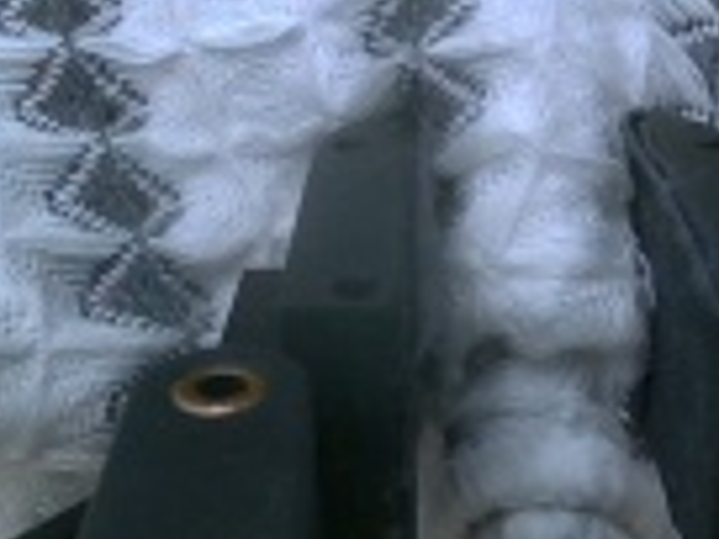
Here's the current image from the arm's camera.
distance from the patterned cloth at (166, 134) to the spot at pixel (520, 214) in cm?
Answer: 3.2 centimetres
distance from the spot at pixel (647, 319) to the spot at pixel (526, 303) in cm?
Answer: 1.0 centimetres
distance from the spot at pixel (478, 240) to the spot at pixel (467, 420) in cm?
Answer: 1.5 centimetres
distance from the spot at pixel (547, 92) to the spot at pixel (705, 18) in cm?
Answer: 2.9 centimetres
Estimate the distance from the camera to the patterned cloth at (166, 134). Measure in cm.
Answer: 10.2 centimetres
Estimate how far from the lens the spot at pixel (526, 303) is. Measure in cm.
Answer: 9.3 centimetres
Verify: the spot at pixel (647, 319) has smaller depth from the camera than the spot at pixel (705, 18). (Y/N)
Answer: Y
